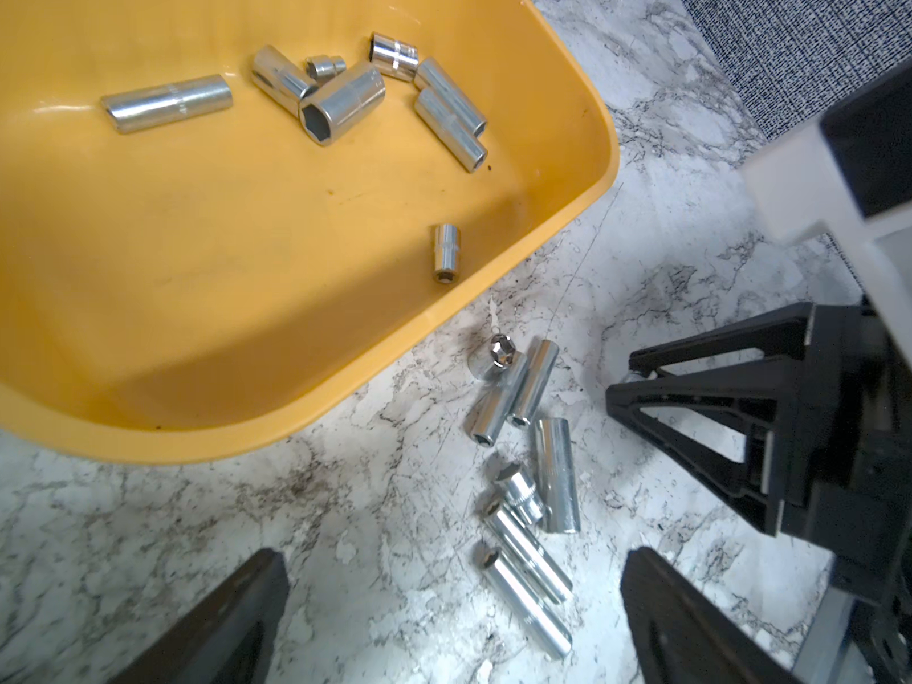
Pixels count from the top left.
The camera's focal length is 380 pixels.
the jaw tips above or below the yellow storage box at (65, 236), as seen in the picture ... below
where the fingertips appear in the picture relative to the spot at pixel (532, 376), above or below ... below
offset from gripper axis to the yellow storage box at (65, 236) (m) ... 0.126 left; 0.062 up
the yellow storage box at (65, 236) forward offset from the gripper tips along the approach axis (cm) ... 6.6
